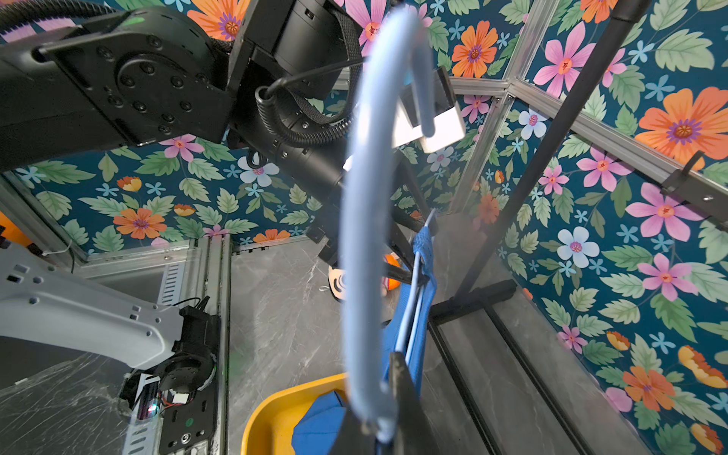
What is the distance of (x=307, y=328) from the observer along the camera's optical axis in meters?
0.545

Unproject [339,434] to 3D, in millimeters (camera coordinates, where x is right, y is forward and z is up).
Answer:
(-9, 60, -47)

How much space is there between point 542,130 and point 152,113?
2.336 ft

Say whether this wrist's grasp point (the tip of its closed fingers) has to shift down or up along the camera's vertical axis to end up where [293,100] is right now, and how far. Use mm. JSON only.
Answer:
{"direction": "up", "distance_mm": 138}

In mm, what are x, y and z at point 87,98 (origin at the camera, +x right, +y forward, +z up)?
(-171, 151, 68)

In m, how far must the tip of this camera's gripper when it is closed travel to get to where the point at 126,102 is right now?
0.204

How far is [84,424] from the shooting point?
1.286 feet

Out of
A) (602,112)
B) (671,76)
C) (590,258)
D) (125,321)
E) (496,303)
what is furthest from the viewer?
(496,303)

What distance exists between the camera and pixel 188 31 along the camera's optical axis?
6.48 inches

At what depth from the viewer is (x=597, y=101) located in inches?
19.72

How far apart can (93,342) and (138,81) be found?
0.296m

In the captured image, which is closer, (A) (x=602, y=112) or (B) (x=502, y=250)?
(A) (x=602, y=112)

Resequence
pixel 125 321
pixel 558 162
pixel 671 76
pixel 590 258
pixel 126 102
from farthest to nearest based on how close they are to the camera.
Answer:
pixel 558 162, pixel 590 258, pixel 671 76, pixel 125 321, pixel 126 102

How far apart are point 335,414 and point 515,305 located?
19.88 inches

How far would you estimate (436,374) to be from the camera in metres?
0.511

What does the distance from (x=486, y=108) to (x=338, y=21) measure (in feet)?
2.056

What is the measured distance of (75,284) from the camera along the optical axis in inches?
10.48

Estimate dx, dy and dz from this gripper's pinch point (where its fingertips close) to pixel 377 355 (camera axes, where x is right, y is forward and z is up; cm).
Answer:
(0.0, -3.4, 2.1)

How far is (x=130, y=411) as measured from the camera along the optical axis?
0.410 metres

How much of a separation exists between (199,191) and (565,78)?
84.2 cm

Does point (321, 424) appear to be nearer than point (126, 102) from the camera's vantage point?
No

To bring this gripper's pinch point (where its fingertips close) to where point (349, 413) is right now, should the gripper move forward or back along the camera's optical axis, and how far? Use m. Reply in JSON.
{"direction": "back", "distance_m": 0.030}

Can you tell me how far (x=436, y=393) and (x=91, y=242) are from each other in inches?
31.72

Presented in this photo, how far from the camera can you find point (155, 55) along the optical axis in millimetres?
150

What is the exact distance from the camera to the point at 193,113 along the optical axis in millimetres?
170

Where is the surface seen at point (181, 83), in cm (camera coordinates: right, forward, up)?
(-12.2, 15.9, 8.0)
